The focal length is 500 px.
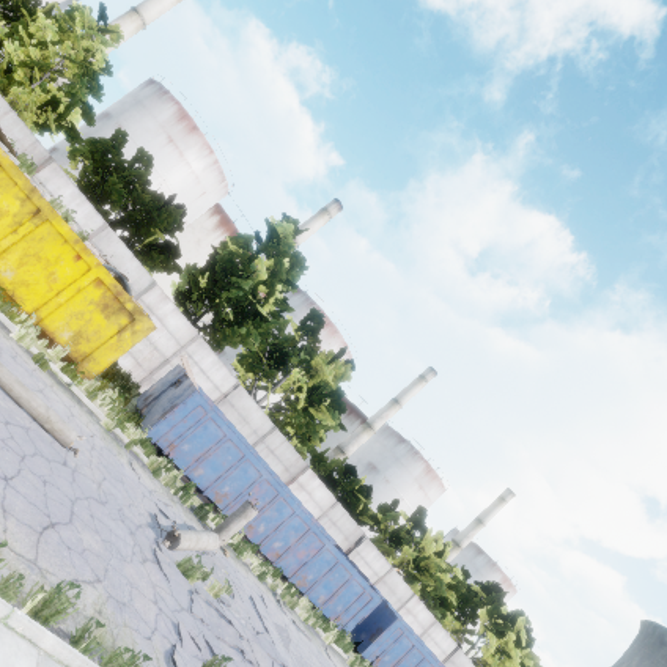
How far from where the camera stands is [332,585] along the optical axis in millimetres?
18569

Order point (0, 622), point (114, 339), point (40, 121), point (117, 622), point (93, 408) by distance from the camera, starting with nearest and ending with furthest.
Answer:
point (0, 622)
point (117, 622)
point (93, 408)
point (114, 339)
point (40, 121)

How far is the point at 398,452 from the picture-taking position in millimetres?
66449

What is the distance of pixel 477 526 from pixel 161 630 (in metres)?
73.1

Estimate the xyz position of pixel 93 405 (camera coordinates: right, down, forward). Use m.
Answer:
(-6.25, 1.89, 12.61)

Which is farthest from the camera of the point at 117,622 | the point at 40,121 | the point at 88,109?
the point at 88,109

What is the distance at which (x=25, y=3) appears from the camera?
2257 cm

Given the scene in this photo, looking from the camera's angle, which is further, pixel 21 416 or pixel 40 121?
pixel 40 121

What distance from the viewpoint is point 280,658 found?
33.8ft

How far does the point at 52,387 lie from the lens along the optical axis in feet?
36.7

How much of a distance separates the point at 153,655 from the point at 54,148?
52393mm

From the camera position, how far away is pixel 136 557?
7967mm

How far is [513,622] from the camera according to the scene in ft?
122

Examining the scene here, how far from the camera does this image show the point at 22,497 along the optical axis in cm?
626

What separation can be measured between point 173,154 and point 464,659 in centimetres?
4791

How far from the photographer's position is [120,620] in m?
6.03

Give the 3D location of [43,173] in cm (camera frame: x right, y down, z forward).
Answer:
(-1105, -596, 1910)

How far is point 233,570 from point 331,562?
6468mm

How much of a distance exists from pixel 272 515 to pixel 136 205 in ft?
59.7

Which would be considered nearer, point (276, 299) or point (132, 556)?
point (132, 556)

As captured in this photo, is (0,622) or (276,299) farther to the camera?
(276,299)

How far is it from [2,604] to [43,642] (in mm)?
573

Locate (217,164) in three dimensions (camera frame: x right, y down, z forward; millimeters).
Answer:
(-11682, -16544, 51221)
